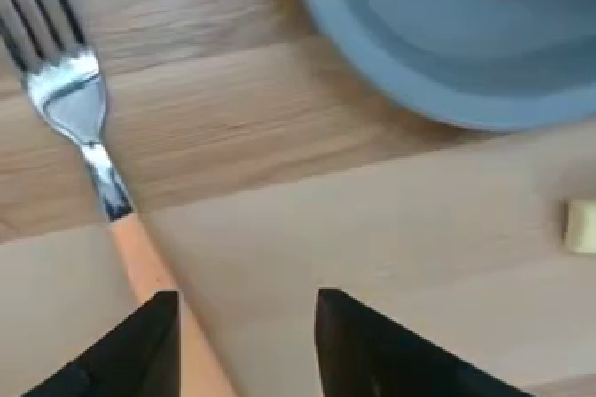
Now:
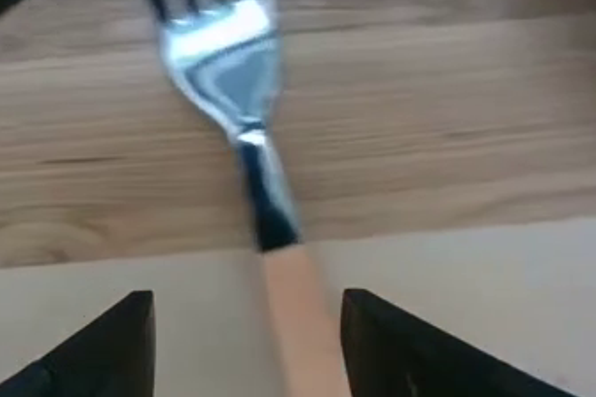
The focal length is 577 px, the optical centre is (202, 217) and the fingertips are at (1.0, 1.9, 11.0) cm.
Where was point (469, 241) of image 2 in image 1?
[254, 198]
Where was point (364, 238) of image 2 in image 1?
[180, 205]
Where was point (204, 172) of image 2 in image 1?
[67, 174]
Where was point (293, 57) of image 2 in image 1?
[114, 91]
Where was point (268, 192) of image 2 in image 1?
[111, 182]
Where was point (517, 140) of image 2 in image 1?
[275, 126]
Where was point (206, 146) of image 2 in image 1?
[65, 156]
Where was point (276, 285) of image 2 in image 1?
[124, 243]
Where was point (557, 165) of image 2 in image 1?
[307, 139]
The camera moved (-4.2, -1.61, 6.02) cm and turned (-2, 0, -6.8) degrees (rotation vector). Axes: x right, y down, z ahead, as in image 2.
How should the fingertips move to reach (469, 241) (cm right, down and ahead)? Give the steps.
In image 1: (254, 198)
Lens distortion: small
Without the rotation = (254, 198) rotated by (2, 0, 6.8) degrees = (257, 184)
Disparity in x = 257 - 469 = -212 px
Pixels from centre = 257 - 202 = 55 px
Depth = (focal length · move right - pixels from centre · move ahead) / disparity = (577 · (-4.2) - 55 · 6.02) / (-212) = (-2423.4 - 331.1) / (-212) = -2754.5 / (-212) = 13.0 cm
Right of the camera = (x - centre x) · depth / focal length = (469 - 202) · 13.0 / 577 = 6.0 cm
Down from the camera = (y - centre y) · depth / focal length = (241 - 217) · 13.0 / 577 = 0.5 cm
From the fingertips = (right, down, depth) - fingertips = (6.0, 0.5, 13.0) - (1.0, 1.9, 11.0) = (5.0, -1.4, 2.0) cm
Between the fingers? no
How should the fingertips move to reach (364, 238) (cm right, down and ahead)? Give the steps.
In image 1: (180, 205)
Lens distortion: small
Without the rotation = (180, 205) rotated by (2, 0, 6.8) degrees = (183, 182)
Disparity in x = 183 - 364 = -181 px
Pixels from centre = 183 - 202 = -19 px
Depth = (focal length · move right - pixels from centre · move ahead) / disparity = (577 · (-4.2) - (-19) · 6.02) / (-181) = (-2423.4 - (-114.38)) / (-181) = -2309.02 / (-181) = 12.8 cm
Right of the camera = (x - centre x) · depth / focal length = (364 - 202) · 12.8 / 577 = 3.6 cm
Down from the camera = (y - centre y) · depth / focal length = (238 - 217) · 12.8 / 577 = 0.5 cm
From the fingertips = (right, down, depth) - fingertips = (3.6, 0.5, 12.8) - (1.0, 1.9, 11.0) = (2.6, -1.4, 1.8) cm
Between the fingers? no
